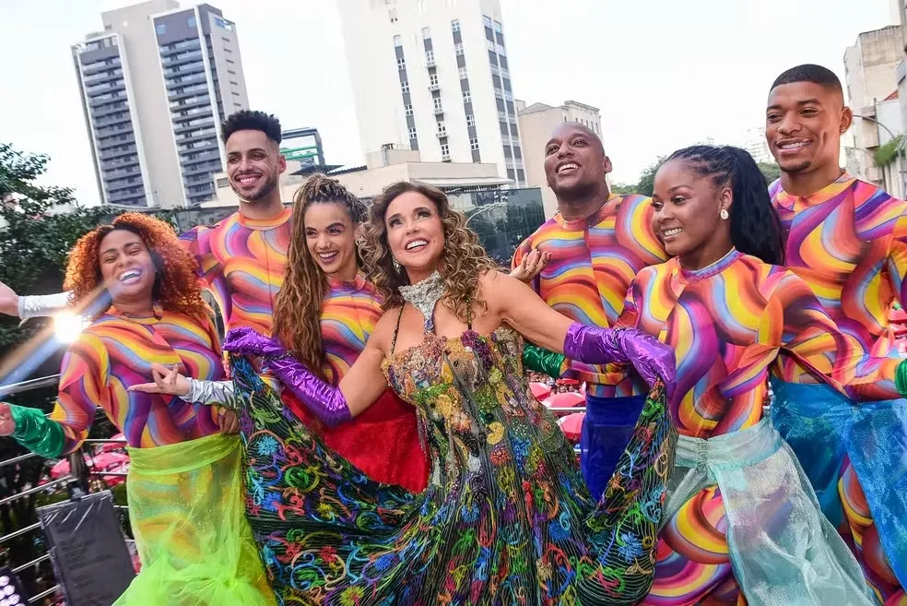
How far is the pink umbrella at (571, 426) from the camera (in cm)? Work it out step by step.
Opposite edges: (572, 413), (572, 444)
Physical span ~ 24.4 cm
Span in the image = 444 - 413 = 31 px
Focal length ~ 710 px
Distance = focal length * physical span / span in the image = 710 * 24.4 / 31 = 558.8 cm
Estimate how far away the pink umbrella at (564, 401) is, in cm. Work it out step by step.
Opposite edges: (542, 403), (585, 401)
Physical span ~ 38.4 cm
Span in the image = sqrt((585 - 542)**2 + (403 - 401)**2) = 43 px
Distance = focal length * physical span / span in the image = 710 * 38.4 / 43 = 634.0 cm
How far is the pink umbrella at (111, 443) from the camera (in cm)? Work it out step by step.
Opposite edges: (96, 445), (126, 443)
Physical span ~ 31.9 cm
Span in the image = sqrt((126 - 96)**2 + (445 - 443)**2) = 30 px
Distance = focal length * physical span / span in the image = 710 * 31.9 / 30 = 755.0 cm
